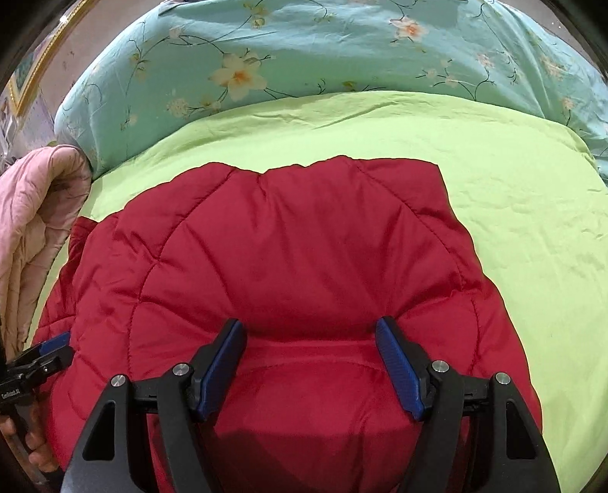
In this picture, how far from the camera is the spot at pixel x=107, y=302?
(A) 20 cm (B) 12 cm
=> B
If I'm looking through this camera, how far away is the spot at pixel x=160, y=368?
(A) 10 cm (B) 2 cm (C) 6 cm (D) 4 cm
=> A
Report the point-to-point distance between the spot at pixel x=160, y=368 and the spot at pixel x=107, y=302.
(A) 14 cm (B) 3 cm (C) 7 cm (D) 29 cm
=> C
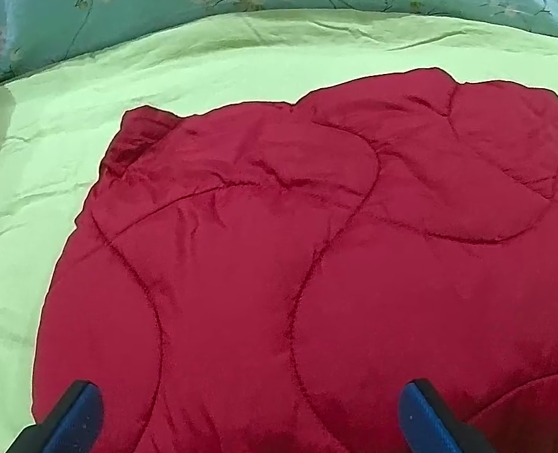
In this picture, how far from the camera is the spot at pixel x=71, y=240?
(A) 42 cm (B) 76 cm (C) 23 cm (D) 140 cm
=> C
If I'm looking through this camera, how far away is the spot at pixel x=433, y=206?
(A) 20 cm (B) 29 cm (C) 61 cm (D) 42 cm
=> A
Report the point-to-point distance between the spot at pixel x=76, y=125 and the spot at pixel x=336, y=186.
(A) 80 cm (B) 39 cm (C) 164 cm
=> B
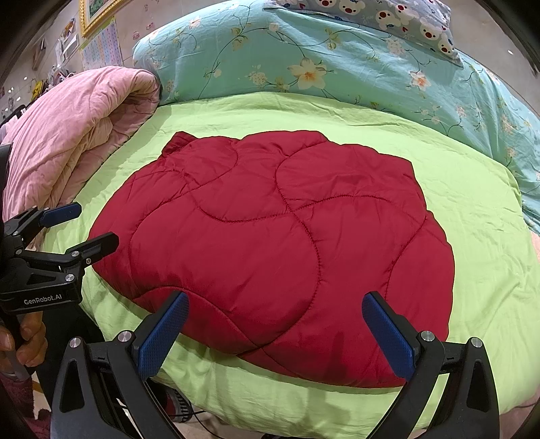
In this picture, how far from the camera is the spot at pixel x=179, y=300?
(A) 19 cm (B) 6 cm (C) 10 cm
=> C
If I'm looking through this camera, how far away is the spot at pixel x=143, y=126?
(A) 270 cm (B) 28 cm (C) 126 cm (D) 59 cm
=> D
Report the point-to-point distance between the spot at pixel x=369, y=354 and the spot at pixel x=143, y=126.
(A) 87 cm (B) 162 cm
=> A
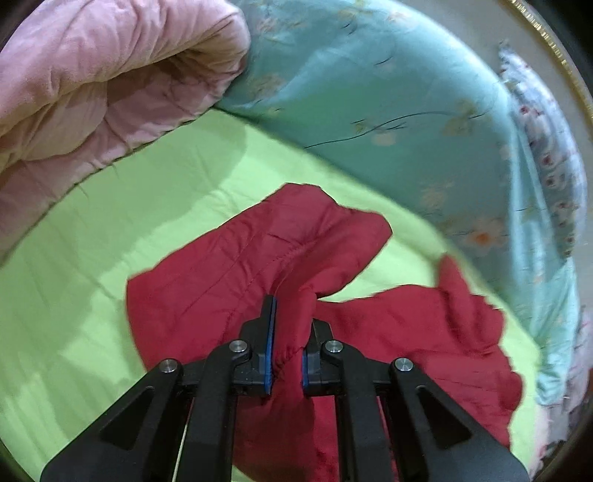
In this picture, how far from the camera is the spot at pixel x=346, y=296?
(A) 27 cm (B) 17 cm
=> A
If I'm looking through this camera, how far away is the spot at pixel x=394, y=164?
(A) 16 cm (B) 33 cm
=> B
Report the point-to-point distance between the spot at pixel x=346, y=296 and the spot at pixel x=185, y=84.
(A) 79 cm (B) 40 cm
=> B
